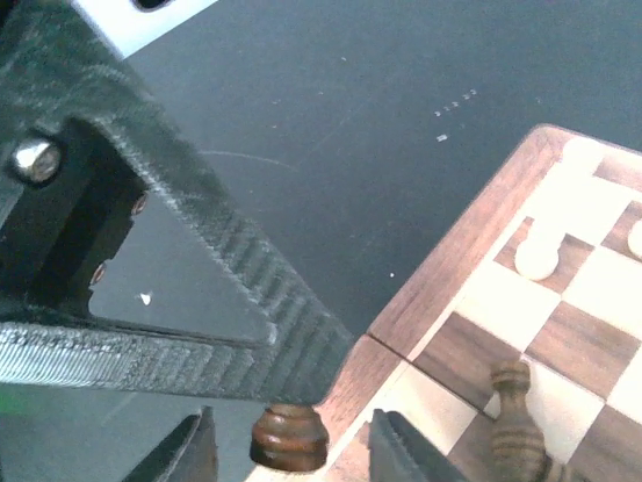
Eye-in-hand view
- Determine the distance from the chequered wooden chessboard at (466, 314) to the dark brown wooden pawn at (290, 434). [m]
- 0.130 m
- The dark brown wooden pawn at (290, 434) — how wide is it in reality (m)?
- 0.014 m
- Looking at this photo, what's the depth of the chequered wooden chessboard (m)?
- 0.189 m
